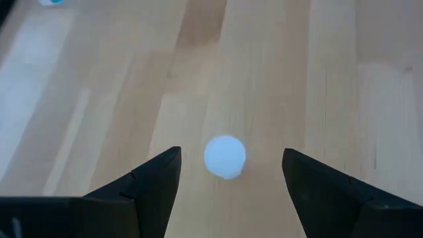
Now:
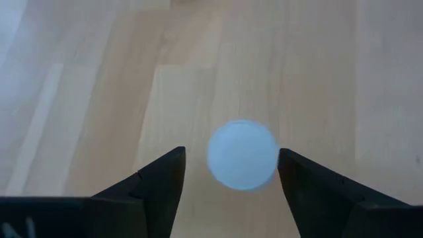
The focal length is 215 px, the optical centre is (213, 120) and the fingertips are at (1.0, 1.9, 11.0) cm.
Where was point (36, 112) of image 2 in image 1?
[69, 125]
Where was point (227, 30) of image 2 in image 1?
[217, 68]
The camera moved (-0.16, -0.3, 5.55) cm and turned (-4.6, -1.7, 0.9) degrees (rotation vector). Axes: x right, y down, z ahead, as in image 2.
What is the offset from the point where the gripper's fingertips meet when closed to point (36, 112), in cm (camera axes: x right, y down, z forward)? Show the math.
In image 1: (69, 125)
Lens distortion: small
With the camera's turn undone = (69, 125) rotated by (4.6, 1.7, -0.9) degrees = (78, 110)
Disparity in x = 78 - 36 = 42 px
Pixels from centre = 78 - 213 = -135 px
Depth = (focal length · move right - pixels from centre · move ahead) / disparity = (215 · (-0.16) - (-135) · 5.55) / 42 = (-34.4 - (-749.25)) / 42 = 714.85 / 42 = 17.0 cm
Right of the camera ≈ -14.2 cm
Down from the camera ≈ -0.7 cm
Offset = (right, down, depth) - fingertips = (-14.2, -0.7, 17.0) - (1.0, 1.9, 11.0) = (-15.2, -2.6, 6.0) cm
Would closing now pinch that exact spot? no
